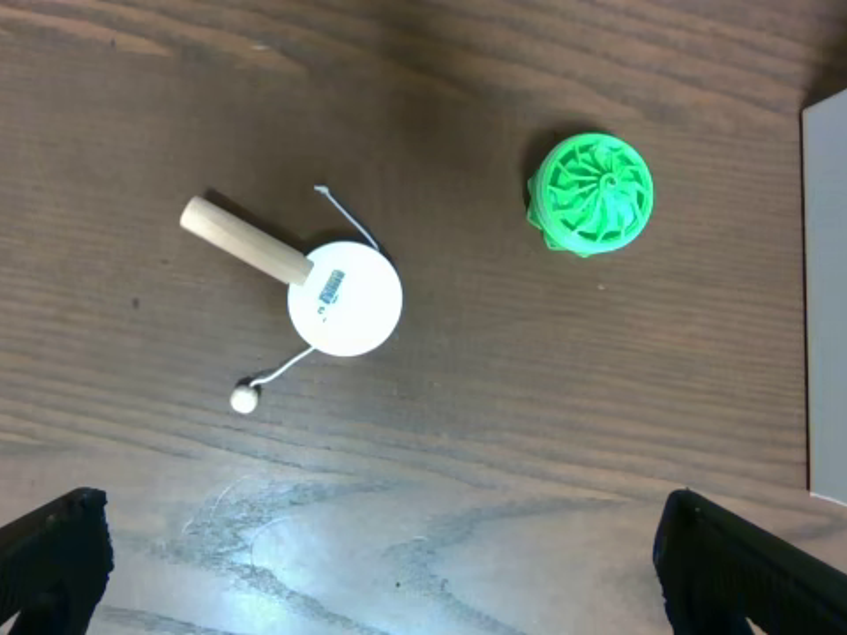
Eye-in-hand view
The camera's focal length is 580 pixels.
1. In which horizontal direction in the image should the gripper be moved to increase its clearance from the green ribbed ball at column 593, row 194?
Left
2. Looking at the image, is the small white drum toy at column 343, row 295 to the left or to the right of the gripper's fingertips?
Left
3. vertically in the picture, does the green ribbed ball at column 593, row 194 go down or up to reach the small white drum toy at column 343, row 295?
Down
